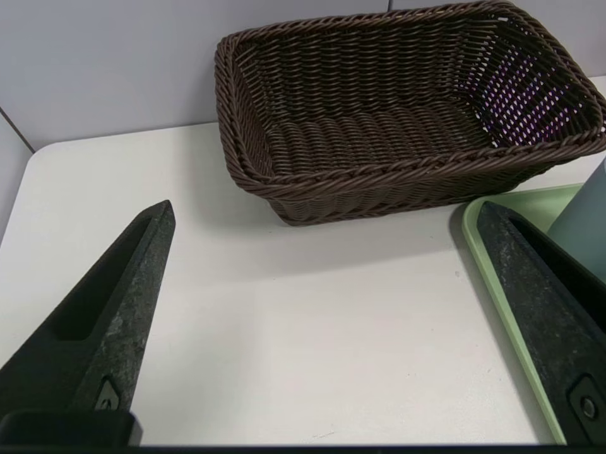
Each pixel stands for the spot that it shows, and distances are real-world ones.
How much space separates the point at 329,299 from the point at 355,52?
244 mm

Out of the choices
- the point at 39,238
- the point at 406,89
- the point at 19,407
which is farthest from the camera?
the point at 406,89

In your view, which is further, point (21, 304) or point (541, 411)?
point (21, 304)

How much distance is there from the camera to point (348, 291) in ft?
1.118

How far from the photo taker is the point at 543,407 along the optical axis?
28.4cm

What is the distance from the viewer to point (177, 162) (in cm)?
43.0

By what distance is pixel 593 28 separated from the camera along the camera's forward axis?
1.445ft

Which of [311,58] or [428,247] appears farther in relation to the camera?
[311,58]

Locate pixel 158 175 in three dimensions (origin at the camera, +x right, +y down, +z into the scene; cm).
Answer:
(-15.1, -5.4, 42.0)

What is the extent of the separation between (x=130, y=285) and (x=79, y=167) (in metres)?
0.407

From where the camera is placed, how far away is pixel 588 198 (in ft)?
0.947

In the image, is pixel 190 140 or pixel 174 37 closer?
pixel 174 37

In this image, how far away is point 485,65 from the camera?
1.387 feet

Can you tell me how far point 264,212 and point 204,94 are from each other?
154 millimetres

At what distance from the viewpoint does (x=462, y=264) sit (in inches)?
13.87

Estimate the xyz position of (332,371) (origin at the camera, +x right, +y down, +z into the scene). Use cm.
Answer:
(2.2, 10.7, 30.5)

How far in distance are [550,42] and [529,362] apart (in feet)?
0.892

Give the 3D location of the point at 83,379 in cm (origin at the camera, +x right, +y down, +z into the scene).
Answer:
(-3.6, 2.5, 6.4)

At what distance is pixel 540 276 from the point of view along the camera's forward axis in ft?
0.303

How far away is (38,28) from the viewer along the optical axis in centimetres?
35.1

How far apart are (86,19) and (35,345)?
0.380 m

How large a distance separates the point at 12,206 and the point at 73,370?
1.439ft

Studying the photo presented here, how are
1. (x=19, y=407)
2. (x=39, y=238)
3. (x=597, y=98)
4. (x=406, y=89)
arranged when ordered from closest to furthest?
(x=19, y=407), (x=597, y=98), (x=39, y=238), (x=406, y=89)
